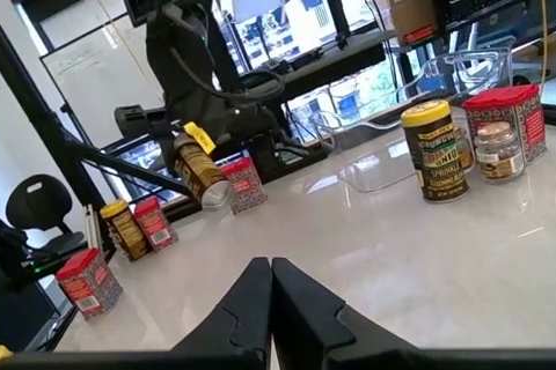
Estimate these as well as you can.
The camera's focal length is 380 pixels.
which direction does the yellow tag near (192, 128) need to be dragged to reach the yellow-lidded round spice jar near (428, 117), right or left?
right

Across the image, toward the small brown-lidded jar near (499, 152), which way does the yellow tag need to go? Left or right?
right

